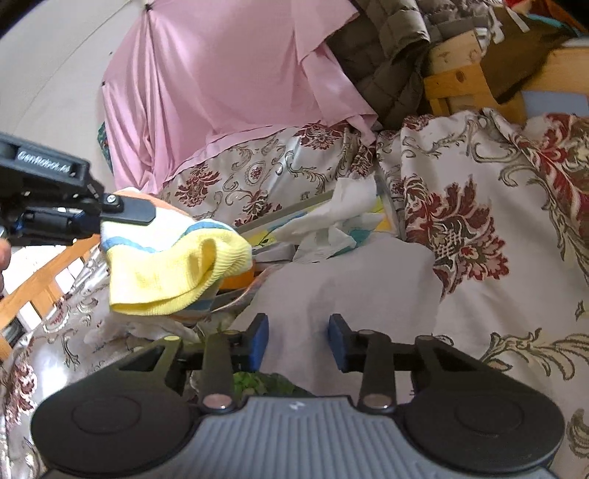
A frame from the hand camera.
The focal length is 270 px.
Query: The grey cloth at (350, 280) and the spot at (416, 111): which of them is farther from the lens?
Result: the spot at (416, 111)
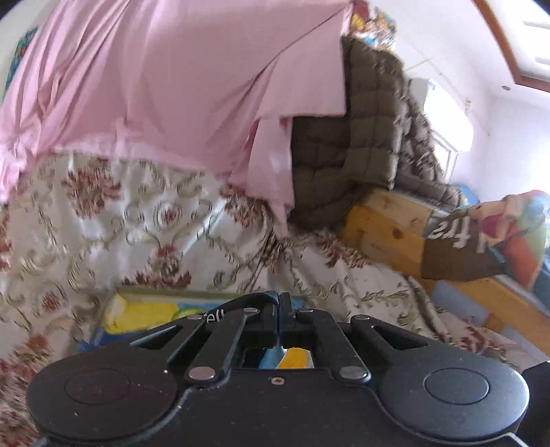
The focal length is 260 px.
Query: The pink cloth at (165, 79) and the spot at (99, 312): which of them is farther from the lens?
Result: the pink cloth at (165, 79)
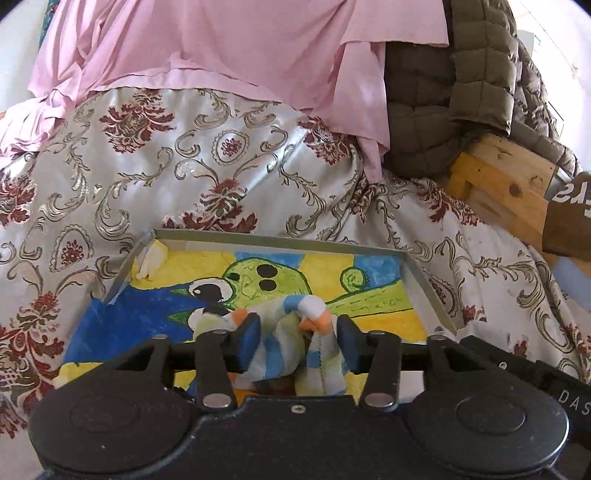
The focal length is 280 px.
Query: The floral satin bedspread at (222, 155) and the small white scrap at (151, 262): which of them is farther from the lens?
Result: the floral satin bedspread
